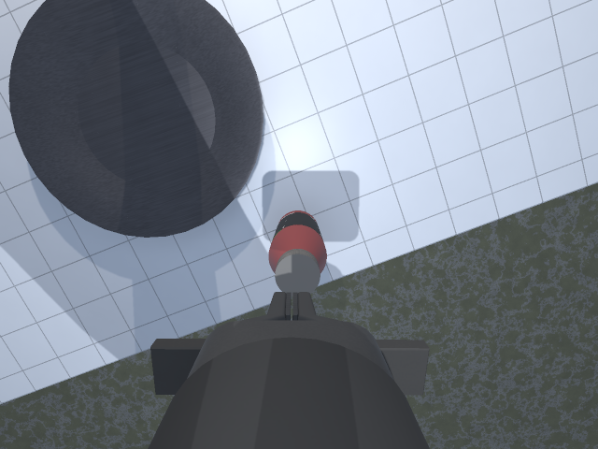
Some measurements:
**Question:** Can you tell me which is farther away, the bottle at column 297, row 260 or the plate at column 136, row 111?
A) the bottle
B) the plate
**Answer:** B

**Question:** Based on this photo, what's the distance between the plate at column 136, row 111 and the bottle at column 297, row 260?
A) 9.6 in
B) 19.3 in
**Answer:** A

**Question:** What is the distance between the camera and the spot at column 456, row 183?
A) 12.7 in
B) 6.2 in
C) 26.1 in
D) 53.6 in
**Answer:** A

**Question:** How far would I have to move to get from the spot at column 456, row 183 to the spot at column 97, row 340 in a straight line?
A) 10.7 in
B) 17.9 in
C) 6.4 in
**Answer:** B

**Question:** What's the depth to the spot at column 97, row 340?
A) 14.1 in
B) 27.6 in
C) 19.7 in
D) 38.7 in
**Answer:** A

